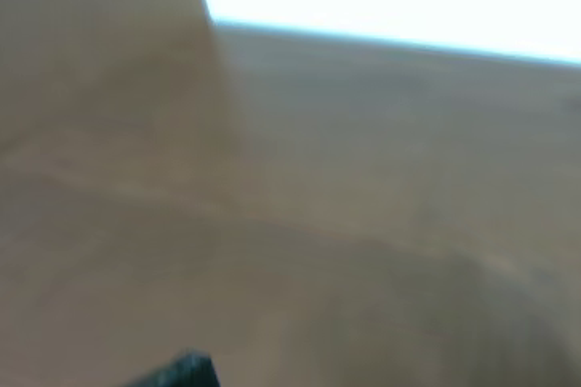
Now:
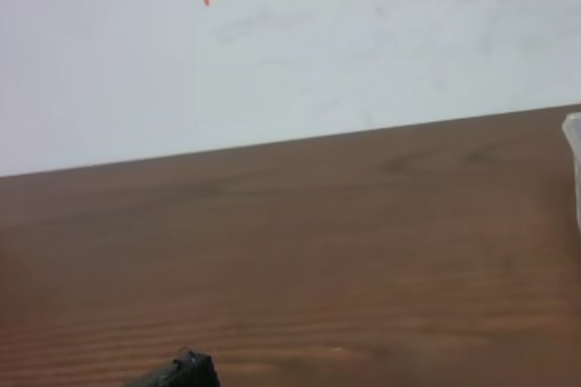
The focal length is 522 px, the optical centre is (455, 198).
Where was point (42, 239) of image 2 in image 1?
[275, 92]
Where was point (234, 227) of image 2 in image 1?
[427, 125]
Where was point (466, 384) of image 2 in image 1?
out of view
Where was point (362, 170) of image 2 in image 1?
[546, 101]
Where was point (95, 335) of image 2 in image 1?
[315, 186]
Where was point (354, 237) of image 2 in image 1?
[530, 165]
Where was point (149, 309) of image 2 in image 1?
[356, 178]
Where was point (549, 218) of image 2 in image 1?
out of view
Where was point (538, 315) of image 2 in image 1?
out of view
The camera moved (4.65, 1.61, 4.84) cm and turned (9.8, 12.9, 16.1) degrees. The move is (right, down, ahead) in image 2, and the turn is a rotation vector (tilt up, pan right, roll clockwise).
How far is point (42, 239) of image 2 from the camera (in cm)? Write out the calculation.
Match in image 1: (275, 92)
Lens distortion: too large to triangulate
Estimated depth ≈ 47.7 cm
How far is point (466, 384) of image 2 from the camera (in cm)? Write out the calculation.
Match in image 1: out of view, so can't triangulate
Estimated depth ≈ 29.7 cm
